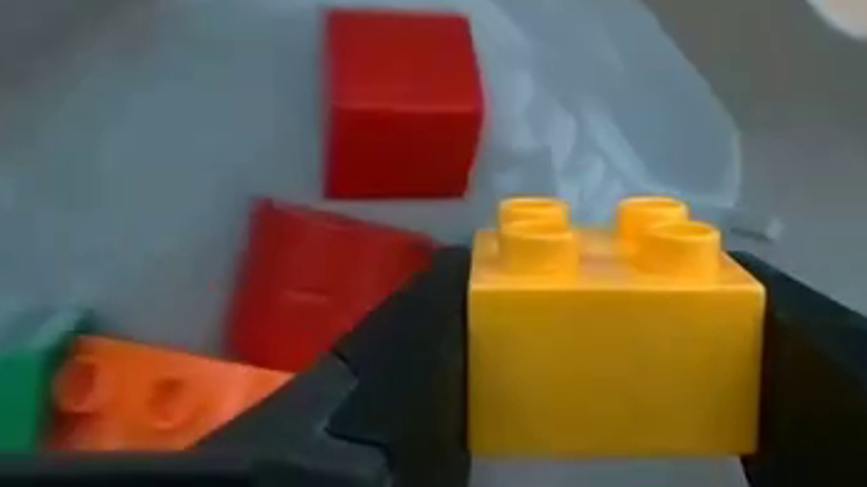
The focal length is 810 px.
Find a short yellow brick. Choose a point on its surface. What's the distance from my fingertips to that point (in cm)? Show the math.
Where the fingertips would meet: at (602, 284), depth ≈ 10.9 cm
Short yellow brick: at (614, 346), depth ≈ 8.7 cm
Forward = object depth − fingertip depth = 8.7 − 10.9 = -2.2 cm
Right of the fingertips ≈ -0.1 cm
Down from the fingertips ≈ 0.3 cm
Total distance = √(forward² + right² + down²) = √((-2.2)² + (-0.1)² + 0.3²) = 2.2 cm
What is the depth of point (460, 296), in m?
0.090
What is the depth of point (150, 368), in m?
0.137
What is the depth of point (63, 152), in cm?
15.8
